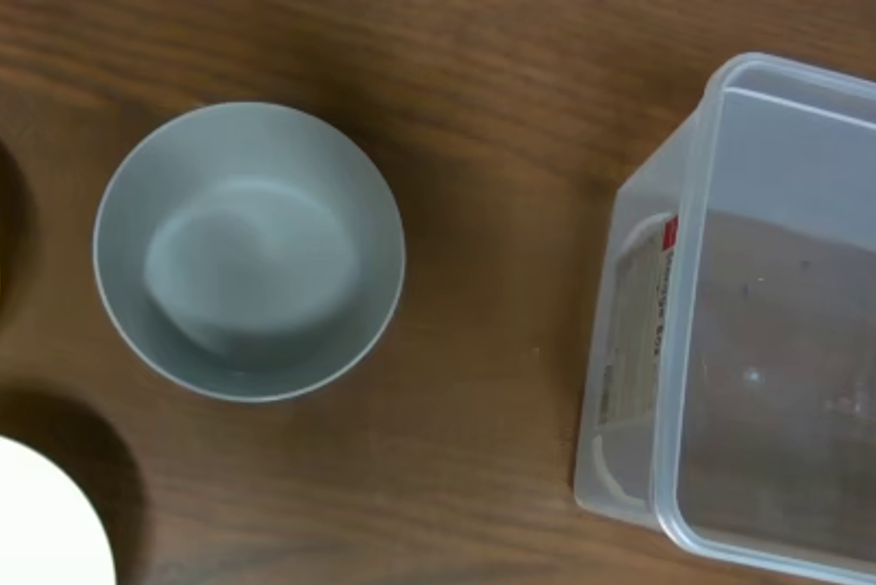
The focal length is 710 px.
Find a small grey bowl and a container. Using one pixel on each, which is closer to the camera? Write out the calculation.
Small grey bowl: pixel (246, 225), depth ≈ 32.0 cm
Container: pixel (822, 405), depth ≈ 35.3 cm
Compare the depths: 32.0 < 35.3
Closer: small grey bowl
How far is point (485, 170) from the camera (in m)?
0.343
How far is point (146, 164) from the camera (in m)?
0.281
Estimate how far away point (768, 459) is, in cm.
34.5
